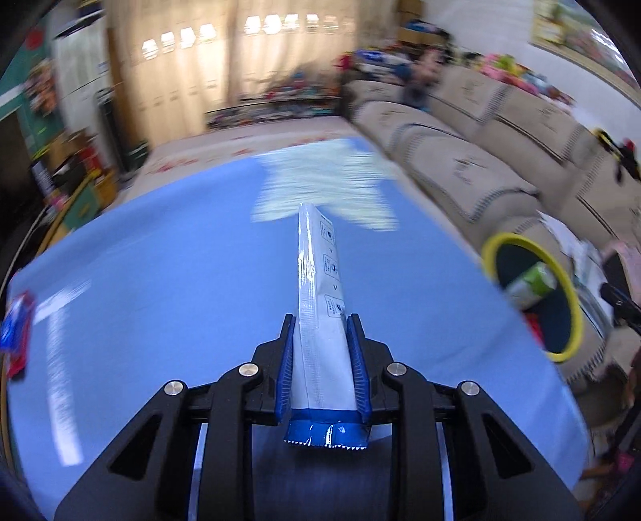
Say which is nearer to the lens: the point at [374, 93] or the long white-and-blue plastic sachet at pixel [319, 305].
the long white-and-blue plastic sachet at pixel [319, 305]
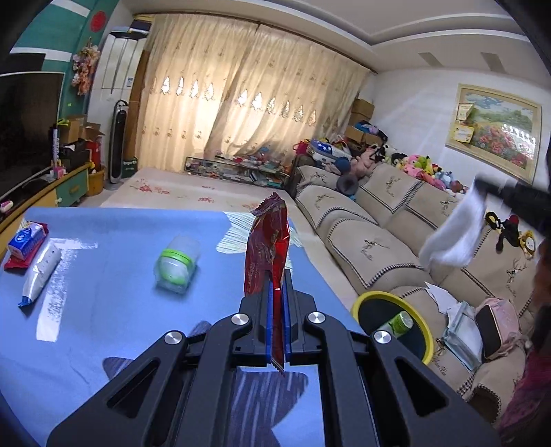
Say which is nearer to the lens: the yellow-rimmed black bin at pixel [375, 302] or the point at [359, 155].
the yellow-rimmed black bin at pixel [375, 302]
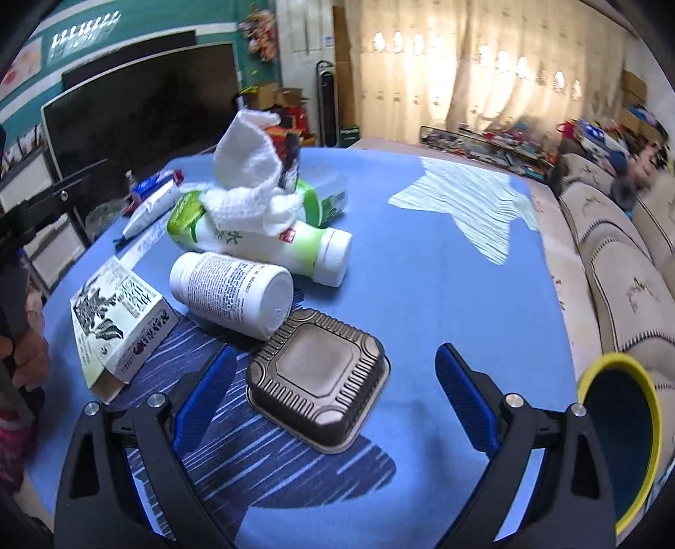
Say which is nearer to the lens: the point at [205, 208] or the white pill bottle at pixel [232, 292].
the white pill bottle at pixel [232, 292]
